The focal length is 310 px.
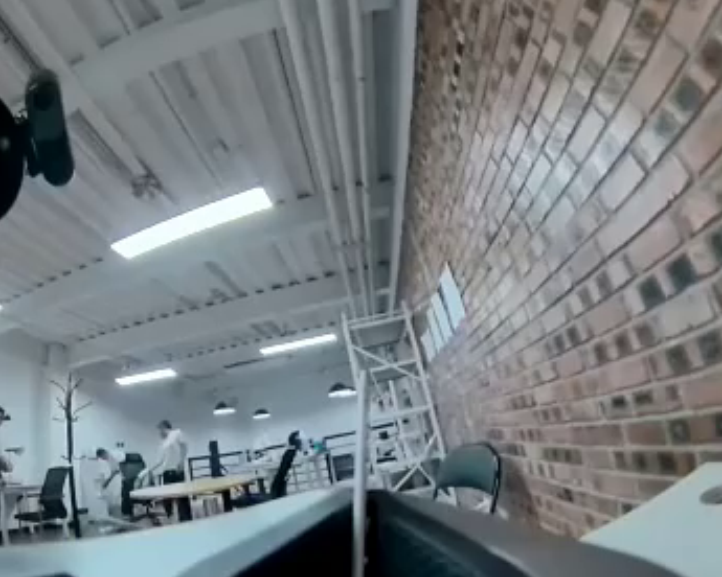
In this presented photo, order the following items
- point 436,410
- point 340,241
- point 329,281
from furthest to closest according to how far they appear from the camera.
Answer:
1. point 329,281
2. point 340,241
3. point 436,410

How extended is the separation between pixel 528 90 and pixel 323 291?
3.70 metres

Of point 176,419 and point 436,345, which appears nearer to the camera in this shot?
point 436,345

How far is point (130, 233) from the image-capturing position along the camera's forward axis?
188.0cm

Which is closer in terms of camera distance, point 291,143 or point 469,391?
point 469,391

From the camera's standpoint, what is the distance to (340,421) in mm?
4364

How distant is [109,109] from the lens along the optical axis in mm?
1568

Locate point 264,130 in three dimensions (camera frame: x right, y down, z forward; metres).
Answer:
(-0.674, -1.127, 2.108)

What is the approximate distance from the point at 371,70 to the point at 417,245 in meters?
1.18

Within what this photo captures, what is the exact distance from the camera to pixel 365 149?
75.52 inches

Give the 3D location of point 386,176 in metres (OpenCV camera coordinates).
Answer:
(0.222, -1.003, 2.779)

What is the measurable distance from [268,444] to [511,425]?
4.13 m

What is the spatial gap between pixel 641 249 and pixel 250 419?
4938mm

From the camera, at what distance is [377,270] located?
398.4 cm

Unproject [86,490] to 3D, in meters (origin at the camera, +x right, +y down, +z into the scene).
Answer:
(-4.426, 3.096, 3.490)

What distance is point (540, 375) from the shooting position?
0.84 metres

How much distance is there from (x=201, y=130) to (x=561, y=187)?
2.19 m

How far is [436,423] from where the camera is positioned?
8.044ft

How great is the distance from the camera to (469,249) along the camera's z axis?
4.075 feet

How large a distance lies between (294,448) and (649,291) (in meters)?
3.33

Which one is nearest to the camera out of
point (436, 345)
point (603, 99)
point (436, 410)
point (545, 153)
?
point (603, 99)

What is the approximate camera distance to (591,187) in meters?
0.53

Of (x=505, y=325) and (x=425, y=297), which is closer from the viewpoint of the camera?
(x=505, y=325)
